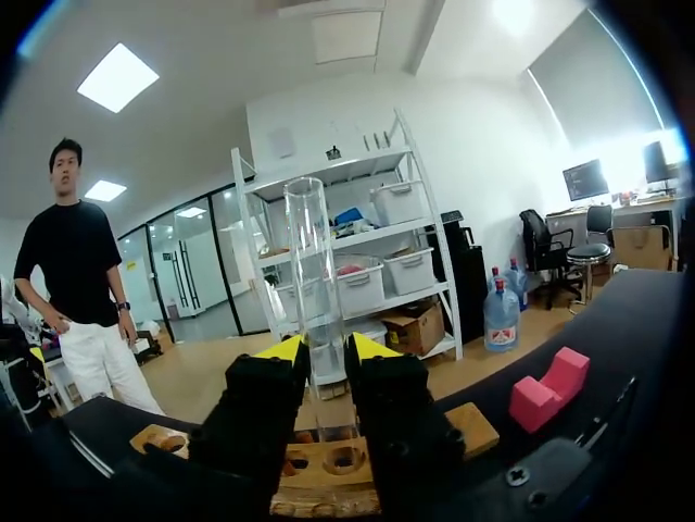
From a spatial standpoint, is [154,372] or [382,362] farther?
[154,372]

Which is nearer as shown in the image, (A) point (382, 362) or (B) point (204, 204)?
(A) point (382, 362)

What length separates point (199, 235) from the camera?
3277 mm

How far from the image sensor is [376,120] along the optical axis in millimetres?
1754

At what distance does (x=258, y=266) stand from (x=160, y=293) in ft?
11.492

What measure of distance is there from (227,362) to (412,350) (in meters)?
2.055

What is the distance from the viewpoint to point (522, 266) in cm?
167.4

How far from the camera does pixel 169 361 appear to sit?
7.831 ft

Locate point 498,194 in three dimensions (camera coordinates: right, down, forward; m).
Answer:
(1.533, -0.544, 1.669)

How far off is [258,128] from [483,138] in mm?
2134

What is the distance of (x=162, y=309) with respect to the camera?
332.7 cm

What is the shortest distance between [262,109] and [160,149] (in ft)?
4.850

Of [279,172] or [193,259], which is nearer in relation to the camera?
[279,172]

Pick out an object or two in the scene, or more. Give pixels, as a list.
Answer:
- upright test tube [307,250]
- wooden rack [477,427]

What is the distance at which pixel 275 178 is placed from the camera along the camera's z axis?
1.347 metres

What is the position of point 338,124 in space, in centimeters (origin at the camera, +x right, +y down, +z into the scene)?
(4.3, -111.9, 178.0)

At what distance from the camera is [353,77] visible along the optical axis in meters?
1.746

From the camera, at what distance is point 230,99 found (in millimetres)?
1707
